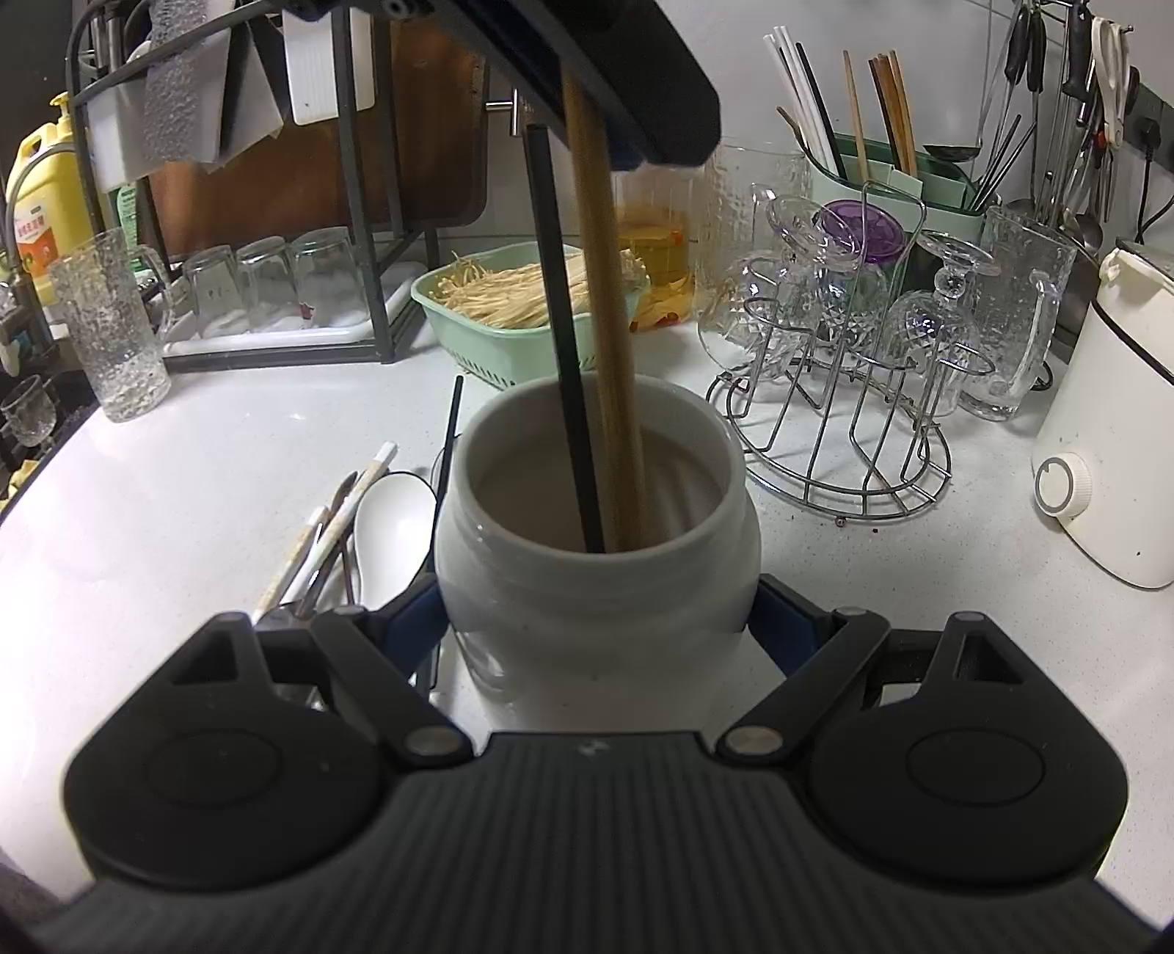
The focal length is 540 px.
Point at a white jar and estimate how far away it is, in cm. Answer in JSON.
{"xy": [569, 641], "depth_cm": 9.4}
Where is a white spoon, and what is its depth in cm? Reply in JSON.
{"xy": [393, 521], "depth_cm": 25.3}
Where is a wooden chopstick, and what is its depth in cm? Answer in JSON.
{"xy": [585, 120], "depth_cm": 6.9}
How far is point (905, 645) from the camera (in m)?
0.08
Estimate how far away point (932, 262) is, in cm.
28.2
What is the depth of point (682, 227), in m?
0.40
